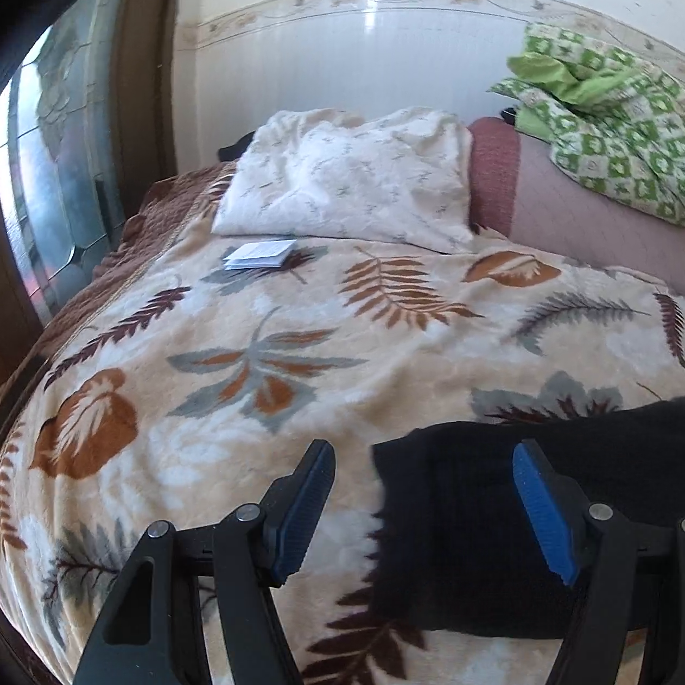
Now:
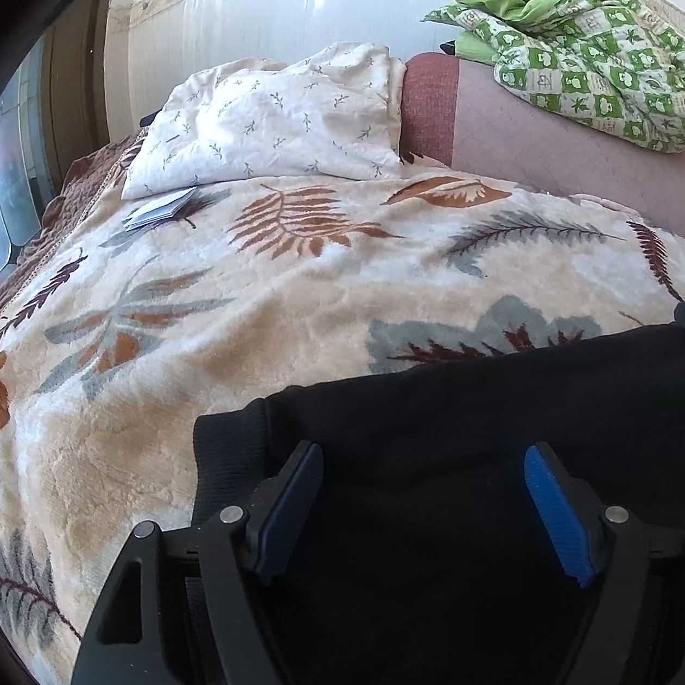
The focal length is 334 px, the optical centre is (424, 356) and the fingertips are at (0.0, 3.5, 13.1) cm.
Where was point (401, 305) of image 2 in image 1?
[490, 377]
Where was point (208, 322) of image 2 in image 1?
[352, 378]
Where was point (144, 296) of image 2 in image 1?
[280, 346]
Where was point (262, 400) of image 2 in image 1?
[420, 432]
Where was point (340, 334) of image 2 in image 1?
[452, 396]
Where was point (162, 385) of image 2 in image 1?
[334, 425]
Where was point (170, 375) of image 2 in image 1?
[340, 419]
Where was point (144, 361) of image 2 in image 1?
[315, 407]
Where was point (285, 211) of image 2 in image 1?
[384, 280]
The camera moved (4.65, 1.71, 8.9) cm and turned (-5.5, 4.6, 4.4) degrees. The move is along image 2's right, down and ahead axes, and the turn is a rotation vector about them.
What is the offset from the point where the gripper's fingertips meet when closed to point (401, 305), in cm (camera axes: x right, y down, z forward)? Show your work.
Match in image 1: (490, 377)
Lens distortion: small
With the camera's turn undone = (490, 377) rotated by (5.5, -4.6, -4.4) degrees = (463, 341)
Disparity in x = 463 − 401 = 62 px
Pixels from centre = 463 − 424 = 39 px
Depth = (focal length × move right − pixels from centre × move ahead) / disparity = (334 × 4.65 − 39 × 8.9) / 62 = (1553.1 − 347.1) / 62 = 1206 / 62 = 19.5 cm
Right of the camera = (x − centre x) × depth / focal length = (401 − 424) × 19.5 / 334 = -1.3 cm
Down from the camera = (y − centre y) × depth / focal length = (305 − 356) × 19.5 / 334 = -3.0 cm
Offset = (right, down, depth) − fingertips = (-1.3, -3.0, 19.5) − (0.0, 3.5, 13.1) = (-1.3, -6.5, 6.4) cm
If I closed now, would that point be between the fingertips? no
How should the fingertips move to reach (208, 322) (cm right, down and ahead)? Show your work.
Match in image 1: (352, 378)
Lens distortion: too large to triangulate
Depth by eye ≈ 15.9 cm
Right of the camera ≈ -12.2 cm
Down from the camera ≈ -1.9 cm
Offset = (right, down, depth) − fingertips = (-12.2, -1.9, 15.9) − (0.0, 3.5, 13.1) = (-12.2, -5.4, 2.8) cm
If I closed now, would that point be between the fingertips? no
